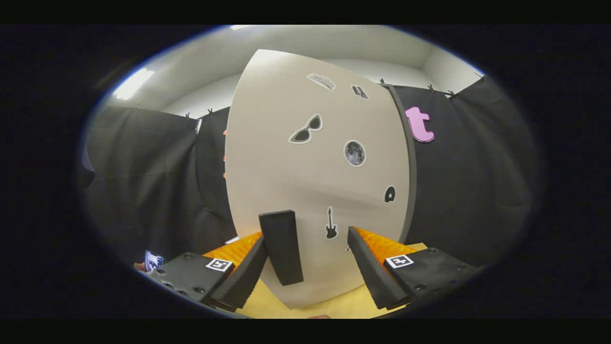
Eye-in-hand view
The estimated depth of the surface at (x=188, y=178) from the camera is 36.5 inches.
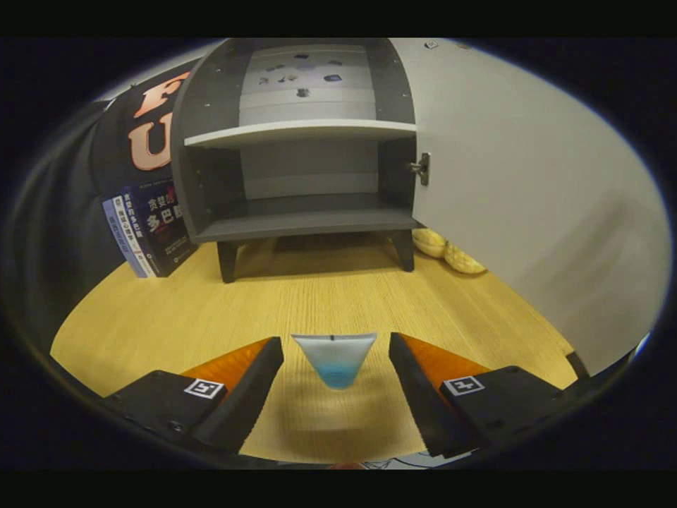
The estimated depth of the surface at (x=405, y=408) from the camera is 6.7 inches.
